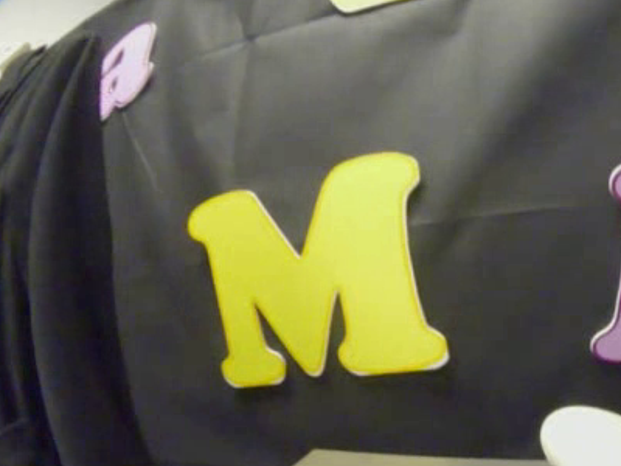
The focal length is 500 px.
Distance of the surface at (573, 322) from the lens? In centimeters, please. Approximately 51.4 cm
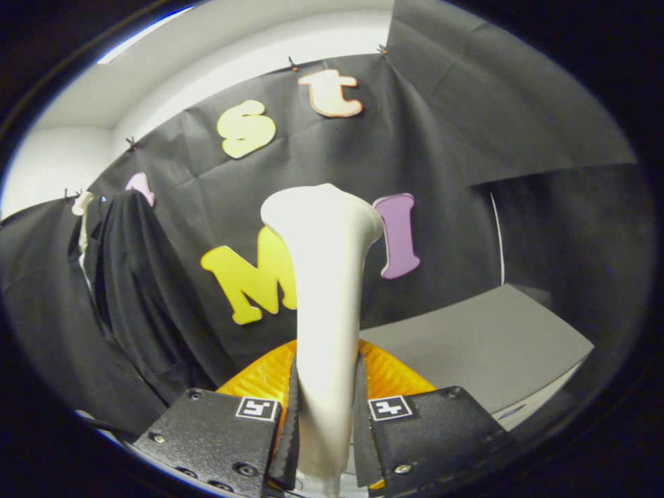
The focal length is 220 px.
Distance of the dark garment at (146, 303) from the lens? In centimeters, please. Approximately 24.0 cm
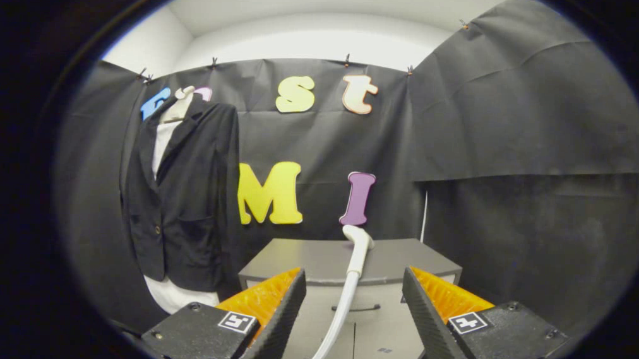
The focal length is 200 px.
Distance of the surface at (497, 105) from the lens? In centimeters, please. Approximately 33.9 cm
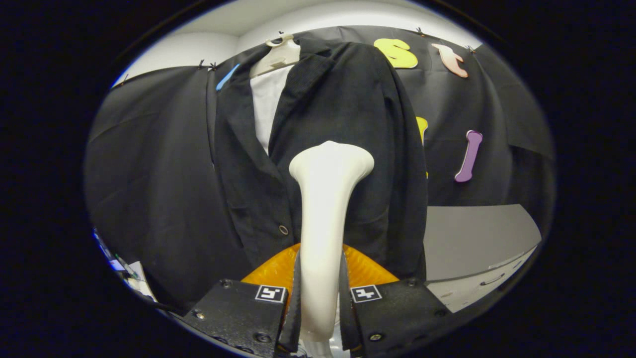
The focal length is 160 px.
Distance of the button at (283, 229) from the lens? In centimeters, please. Approximately 27.9 cm
